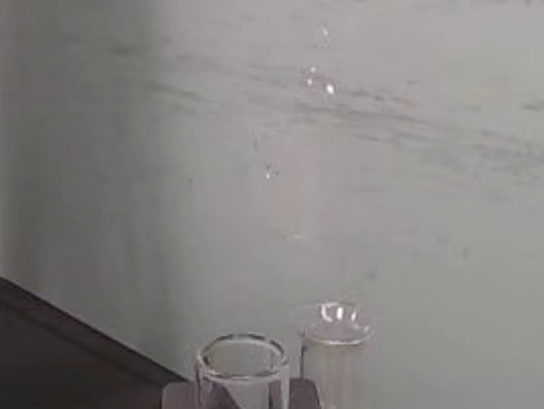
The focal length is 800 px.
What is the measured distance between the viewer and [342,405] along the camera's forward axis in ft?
1.450

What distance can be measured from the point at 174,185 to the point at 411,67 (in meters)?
0.403

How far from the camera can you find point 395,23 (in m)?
0.778

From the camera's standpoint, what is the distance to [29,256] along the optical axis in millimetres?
1376

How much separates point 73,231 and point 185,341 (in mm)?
280

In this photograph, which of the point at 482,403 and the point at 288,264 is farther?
the point at 288,264

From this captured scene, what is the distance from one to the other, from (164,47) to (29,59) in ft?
1.108

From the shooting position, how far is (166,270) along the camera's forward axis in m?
1.117

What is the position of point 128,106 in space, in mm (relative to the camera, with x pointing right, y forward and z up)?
(-200, 1090, 136)

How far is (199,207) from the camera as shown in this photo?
1038mm

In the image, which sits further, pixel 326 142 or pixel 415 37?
pixel 326 142

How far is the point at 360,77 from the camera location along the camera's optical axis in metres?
0.821

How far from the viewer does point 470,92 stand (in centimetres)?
74.4

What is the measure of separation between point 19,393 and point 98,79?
59.5cm

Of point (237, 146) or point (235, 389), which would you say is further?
point (237, 146)

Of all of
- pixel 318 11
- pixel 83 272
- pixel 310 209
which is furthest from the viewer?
pixel 83 272

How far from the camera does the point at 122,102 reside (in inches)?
43.26

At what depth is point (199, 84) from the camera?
3.226 ft

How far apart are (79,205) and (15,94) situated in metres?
0.232

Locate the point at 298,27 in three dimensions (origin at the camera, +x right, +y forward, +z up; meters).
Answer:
(0.028, 0.858, 0.192)

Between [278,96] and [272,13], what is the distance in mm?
94

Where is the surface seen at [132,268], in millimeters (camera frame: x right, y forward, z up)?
(-207, 1175, -93)

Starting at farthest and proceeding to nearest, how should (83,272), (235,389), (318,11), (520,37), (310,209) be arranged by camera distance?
(83,272) > (310,209) > (318,11) > (520,37) > (235,389)
